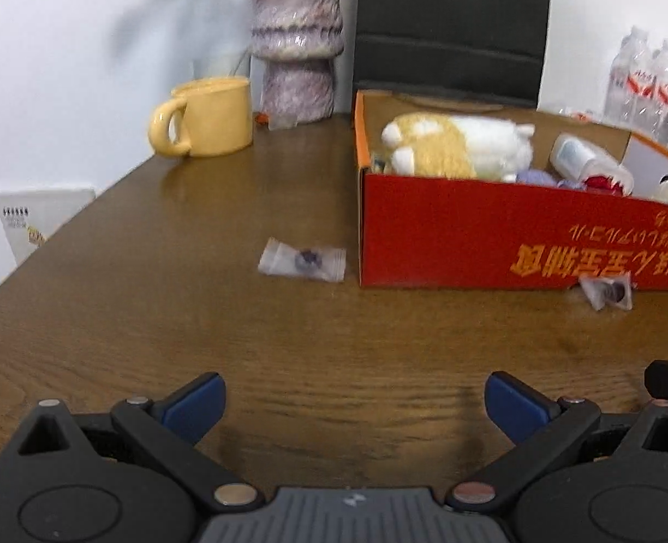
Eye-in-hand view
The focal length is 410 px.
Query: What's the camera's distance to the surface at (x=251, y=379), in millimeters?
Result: Somewhere near 179 mm.
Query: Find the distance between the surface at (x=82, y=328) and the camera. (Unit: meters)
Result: Roughly 0.204 m.
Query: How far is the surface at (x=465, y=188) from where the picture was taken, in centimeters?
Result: Roughly 19.0 cm from the viewpoint.
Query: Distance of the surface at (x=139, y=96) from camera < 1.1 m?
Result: Yep.
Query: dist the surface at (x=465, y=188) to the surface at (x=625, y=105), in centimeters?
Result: About 56.5 cm, straight-line.
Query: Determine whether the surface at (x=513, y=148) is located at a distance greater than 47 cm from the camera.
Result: Nope.
